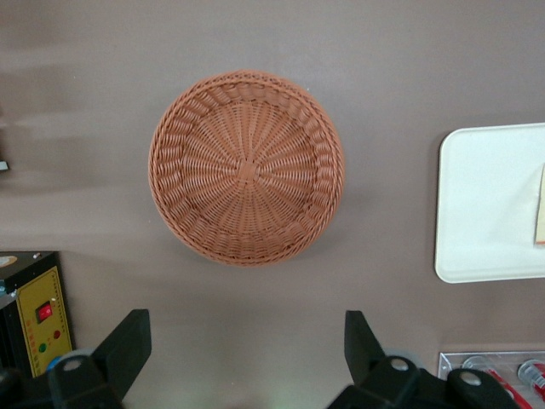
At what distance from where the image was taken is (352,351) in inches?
5.22

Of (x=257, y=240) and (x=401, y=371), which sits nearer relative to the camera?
(x=401, y=371)

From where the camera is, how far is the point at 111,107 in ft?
1.728

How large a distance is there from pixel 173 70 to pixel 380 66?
1.053ft

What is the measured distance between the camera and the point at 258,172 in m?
0.534

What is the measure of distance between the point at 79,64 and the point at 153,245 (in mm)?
312

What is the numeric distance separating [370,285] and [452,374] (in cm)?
51.8

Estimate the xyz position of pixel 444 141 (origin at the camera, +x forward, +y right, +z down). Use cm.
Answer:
(52.9, 27.4, -10.8)

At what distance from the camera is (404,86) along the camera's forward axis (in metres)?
0.514

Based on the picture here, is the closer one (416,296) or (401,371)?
(401,371)

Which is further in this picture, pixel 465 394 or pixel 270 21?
pixel 270 21

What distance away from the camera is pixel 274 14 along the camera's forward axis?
1.614ft

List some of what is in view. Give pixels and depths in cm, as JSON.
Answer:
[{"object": "yellow panel", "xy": [38, 315], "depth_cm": 52.6}, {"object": "tray", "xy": [485, 205], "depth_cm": 55.5}, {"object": "empty basket", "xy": [247, 167], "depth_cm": 53.2}]

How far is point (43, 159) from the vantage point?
1.797 ft

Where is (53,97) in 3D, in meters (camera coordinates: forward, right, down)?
(0.525, -0.354, -0.178)

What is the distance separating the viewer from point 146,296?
0.605 metres

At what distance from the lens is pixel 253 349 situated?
0.629 metres

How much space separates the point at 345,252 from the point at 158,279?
338 millimetres
